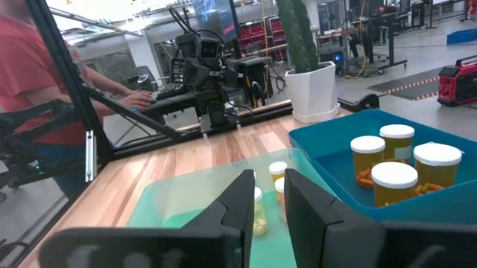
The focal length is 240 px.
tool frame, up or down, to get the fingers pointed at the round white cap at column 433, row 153 down
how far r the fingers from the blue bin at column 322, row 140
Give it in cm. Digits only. 40.7
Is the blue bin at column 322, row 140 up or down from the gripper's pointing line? down
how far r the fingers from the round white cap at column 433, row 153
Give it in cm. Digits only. 28.5
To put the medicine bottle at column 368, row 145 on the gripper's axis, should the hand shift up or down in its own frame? down
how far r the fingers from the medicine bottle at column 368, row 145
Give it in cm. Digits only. 29.0
